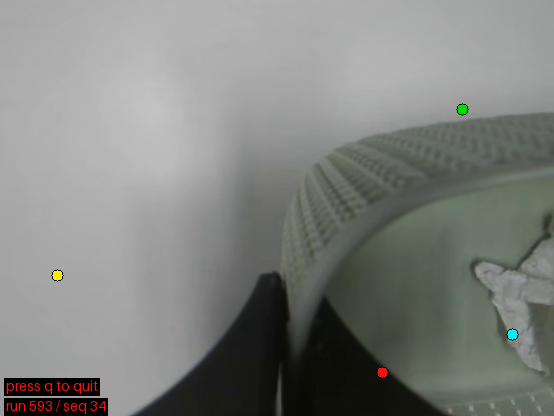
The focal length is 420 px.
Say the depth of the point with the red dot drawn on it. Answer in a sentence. I'd estimate 7.4 centimetres.
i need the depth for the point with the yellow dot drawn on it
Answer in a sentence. The camera is 23.1 centimetres from the point with the yellow dot drawn on it.
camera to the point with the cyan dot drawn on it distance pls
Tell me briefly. About 20.7 centimetres.
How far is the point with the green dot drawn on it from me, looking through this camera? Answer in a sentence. The point with the green dot drawn on it sits about 23.5 centimetres away.
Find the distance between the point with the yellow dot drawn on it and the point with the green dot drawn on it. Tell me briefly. Somewhere around 23.8 centimetres.
